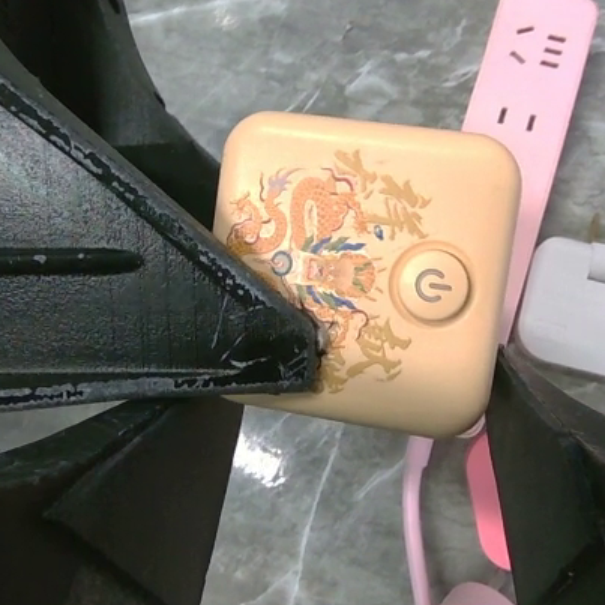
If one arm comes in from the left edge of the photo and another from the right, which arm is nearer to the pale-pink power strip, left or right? Right.
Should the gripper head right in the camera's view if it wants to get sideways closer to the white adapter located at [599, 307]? Yes.
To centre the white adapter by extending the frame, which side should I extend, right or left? Right.
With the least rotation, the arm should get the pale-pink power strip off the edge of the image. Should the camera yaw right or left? Left.
